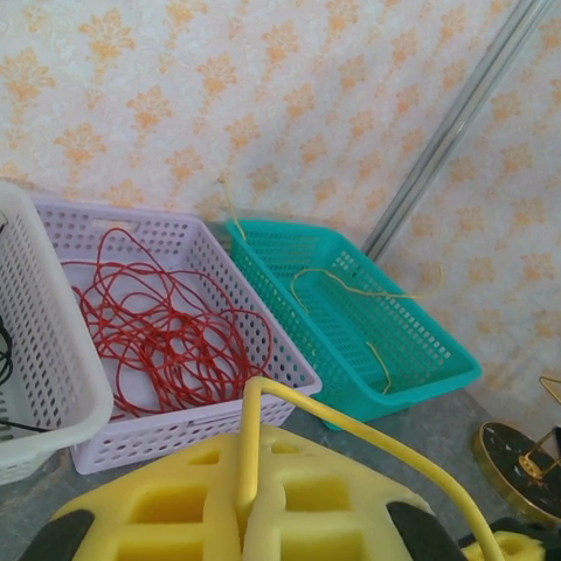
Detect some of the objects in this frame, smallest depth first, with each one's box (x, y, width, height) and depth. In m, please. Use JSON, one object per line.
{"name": "red wire bundle", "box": [64, 228, 207, 188], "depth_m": 0.576}
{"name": "white plastic basket", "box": [35, 200, 286, 275], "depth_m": 0.692}
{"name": "teal plastic basket", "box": [227, 220, 255, 202], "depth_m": 0.729}

